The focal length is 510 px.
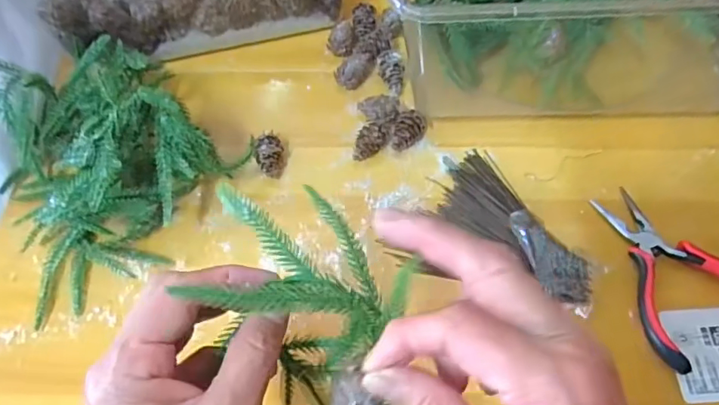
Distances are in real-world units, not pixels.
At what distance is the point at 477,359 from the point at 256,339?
0.092m

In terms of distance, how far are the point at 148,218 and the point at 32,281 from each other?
4.10 inches

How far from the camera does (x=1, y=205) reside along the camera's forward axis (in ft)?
1.371

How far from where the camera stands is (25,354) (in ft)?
1.217

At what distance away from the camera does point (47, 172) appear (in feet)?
1.390

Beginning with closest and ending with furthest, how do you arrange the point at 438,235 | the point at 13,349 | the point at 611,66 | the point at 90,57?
the point at 438,235 < the point at 13,349 < the point at 90,57 < the point at 611,66

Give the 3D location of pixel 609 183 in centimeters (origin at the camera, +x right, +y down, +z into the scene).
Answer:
(19.4, -1.5, 39.8)

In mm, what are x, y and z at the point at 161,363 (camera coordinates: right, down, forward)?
(-77, 62, 197)

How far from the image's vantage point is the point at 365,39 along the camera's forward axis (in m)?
0.456

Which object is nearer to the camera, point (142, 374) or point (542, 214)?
point (142, 374)

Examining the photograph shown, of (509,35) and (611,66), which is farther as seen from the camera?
(611,66)

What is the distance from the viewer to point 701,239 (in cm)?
39.1

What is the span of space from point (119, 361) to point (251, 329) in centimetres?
5.2

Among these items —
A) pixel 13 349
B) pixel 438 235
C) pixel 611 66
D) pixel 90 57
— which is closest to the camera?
pixel 438 235

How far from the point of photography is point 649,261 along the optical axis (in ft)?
1.168

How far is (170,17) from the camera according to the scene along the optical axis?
1.435 ft

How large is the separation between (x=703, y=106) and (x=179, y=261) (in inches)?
17.49

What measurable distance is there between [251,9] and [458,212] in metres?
0.248

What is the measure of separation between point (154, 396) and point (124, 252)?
0.227 metres

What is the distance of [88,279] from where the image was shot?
0.387 m

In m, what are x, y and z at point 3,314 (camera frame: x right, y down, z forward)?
(-0.267, 0.084, 0.383)

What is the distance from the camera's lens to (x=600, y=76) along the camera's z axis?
0.473 metres

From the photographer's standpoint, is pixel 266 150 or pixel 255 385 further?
pixel 266 150
